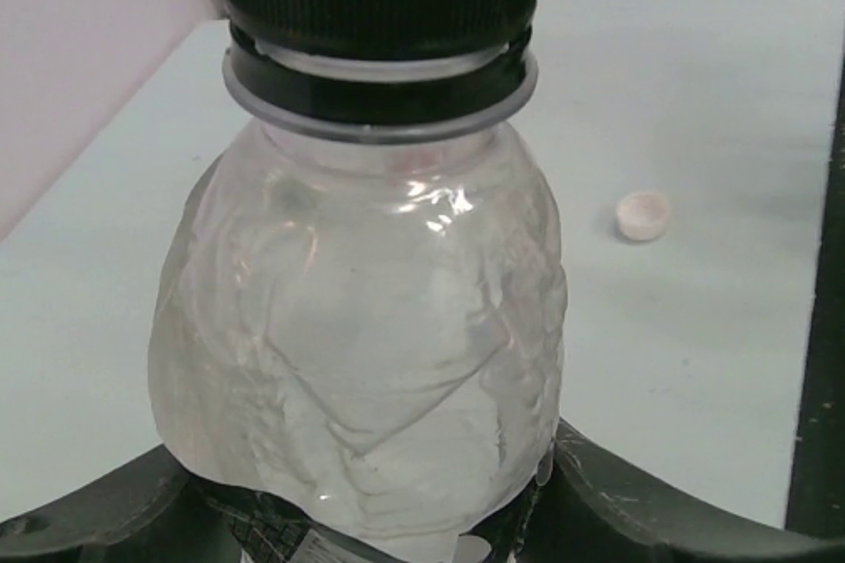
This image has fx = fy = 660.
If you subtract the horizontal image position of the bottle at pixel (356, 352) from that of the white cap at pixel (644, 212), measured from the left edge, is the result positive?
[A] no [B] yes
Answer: [B]
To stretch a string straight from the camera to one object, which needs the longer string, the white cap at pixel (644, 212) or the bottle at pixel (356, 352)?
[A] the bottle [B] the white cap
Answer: [B]
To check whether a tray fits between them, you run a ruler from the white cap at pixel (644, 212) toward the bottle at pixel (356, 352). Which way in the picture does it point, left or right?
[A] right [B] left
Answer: [B]
